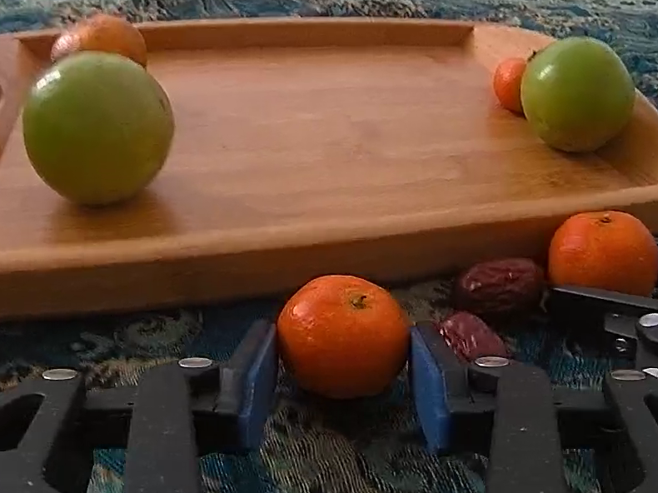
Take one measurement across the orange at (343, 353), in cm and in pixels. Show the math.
Real span ≈ 3.1 cm
Edges: (343, 276), (343, 397)
Apparent span = 397 - 276 = 121 px
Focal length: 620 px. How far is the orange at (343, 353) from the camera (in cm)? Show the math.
Depth = focal length × real span / apparent span = 620 × 3.1 / 121 = 15.9 cm
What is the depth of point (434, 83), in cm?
37.6
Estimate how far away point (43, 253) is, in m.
0.173
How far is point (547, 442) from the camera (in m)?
0.076
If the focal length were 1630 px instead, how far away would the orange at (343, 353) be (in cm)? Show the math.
Depth = focal length × real span / apparent span = 1630 × 3.1 / 121 = 41.8 cm
